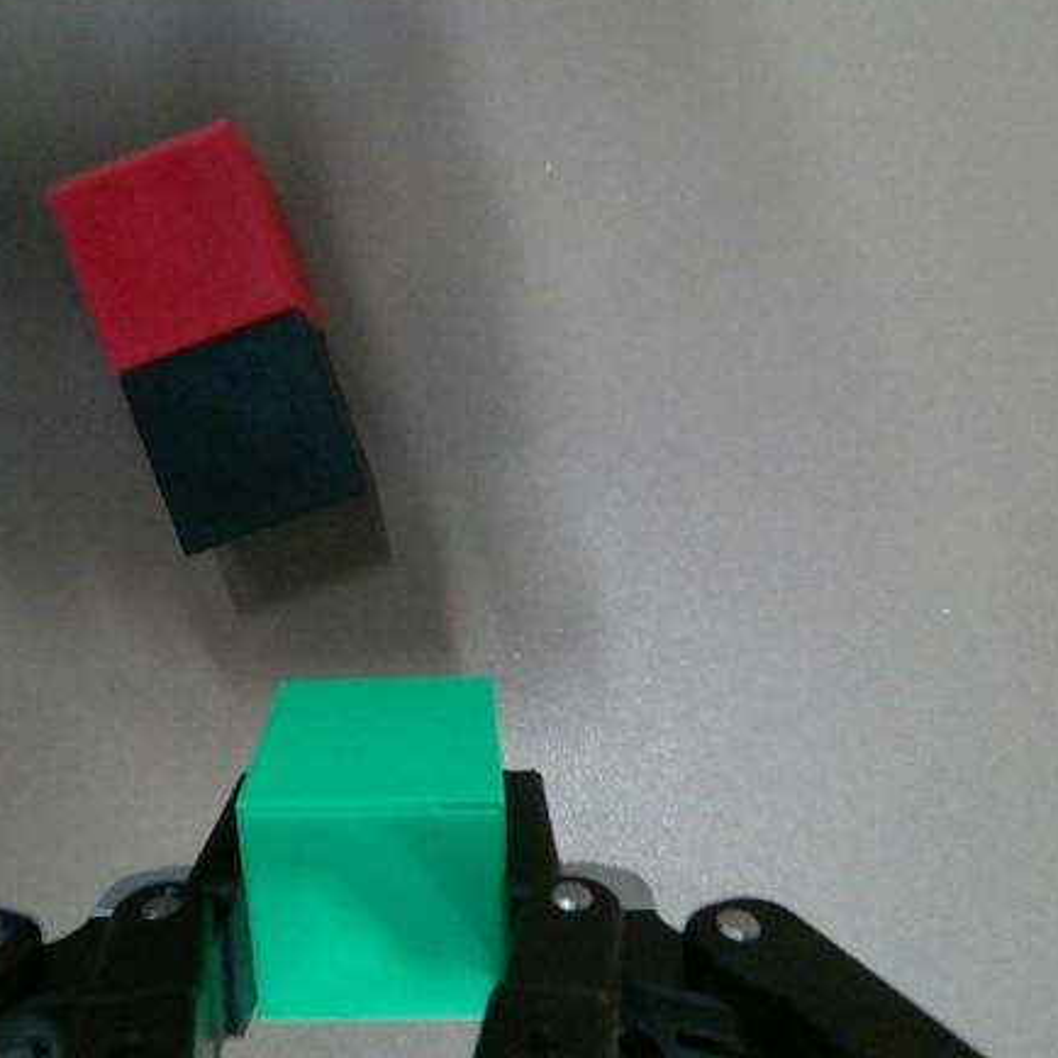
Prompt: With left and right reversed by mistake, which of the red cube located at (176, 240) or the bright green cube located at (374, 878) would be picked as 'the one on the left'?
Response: The bright green cube.

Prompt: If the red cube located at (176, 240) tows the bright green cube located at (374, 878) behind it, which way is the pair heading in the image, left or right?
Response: Left.

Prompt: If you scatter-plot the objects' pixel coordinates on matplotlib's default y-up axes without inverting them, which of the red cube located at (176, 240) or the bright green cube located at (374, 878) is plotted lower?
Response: The red cube.

